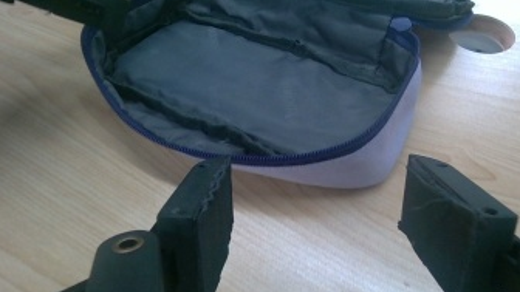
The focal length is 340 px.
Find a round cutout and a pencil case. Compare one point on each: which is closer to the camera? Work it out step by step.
Round cutout: at (485, 37), depth ≈ 27.1 cm
Pencil case: at (256, 70), depth ≈ 24.1 cm
Compare the depths: 24.1 < 27.1
Closer: pencil case
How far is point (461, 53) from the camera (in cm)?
25.1
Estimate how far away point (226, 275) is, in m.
0.168
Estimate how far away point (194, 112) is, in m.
0.208
